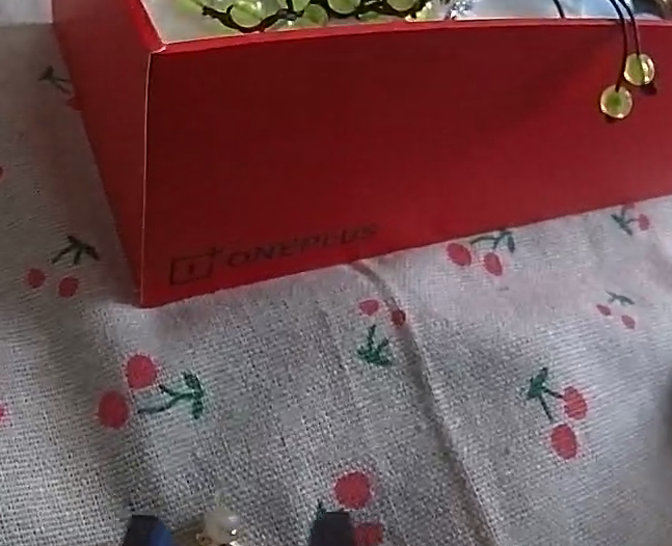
Of pixel x=508, y=414 and pixel x=22, y=484, the more remote from the camera is pixel x=508, y=414.
Between pixel x=140, y=3 and pixel x=507, y=96, the greater distance from the camera belongs to pixel x=507, y=96.
Pixel x=47, y=108 and pixel x=454, y=484 differ in depth, and the closer of them is pixel x=454, y=484.
The camera is separated from pixel x=334, y=170 by 126 mm.
